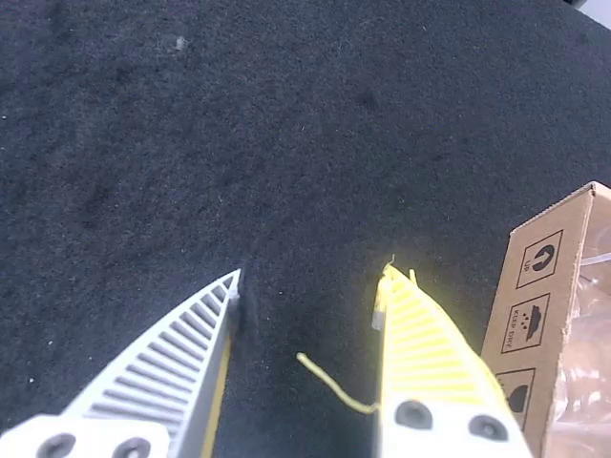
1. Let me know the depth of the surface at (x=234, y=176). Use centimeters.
20.8
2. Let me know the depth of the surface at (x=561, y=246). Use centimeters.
18.2
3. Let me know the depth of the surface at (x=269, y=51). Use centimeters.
24.5
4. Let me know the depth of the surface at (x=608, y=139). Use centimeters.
28.5
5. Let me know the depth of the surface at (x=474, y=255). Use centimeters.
21.9
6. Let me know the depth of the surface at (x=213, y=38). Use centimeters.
24.0
